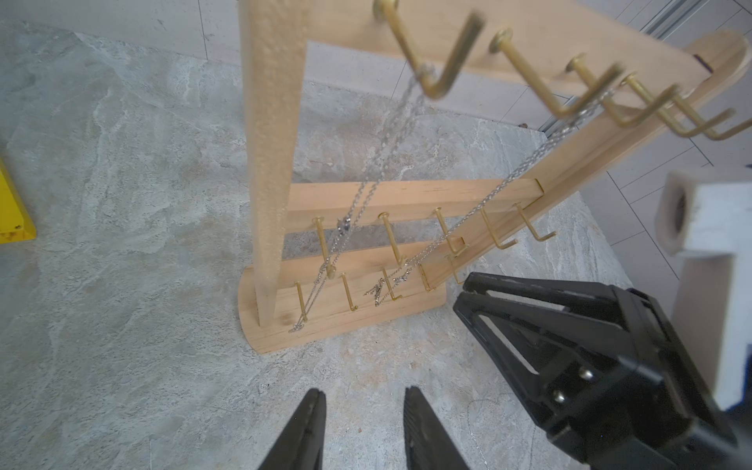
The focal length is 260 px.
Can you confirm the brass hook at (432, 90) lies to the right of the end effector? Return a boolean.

true

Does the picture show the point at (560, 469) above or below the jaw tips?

In the picture, the point at (560, 469) is below the jaw tips.

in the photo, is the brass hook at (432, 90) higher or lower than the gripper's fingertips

The brass hook at (432, 90) is higher in the photo.

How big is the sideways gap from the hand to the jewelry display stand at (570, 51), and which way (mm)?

68 millimetres right to line up with the jewelry display stand at (570, 51).

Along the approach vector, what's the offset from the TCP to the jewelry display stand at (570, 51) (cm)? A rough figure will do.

It's 4 centimetres.

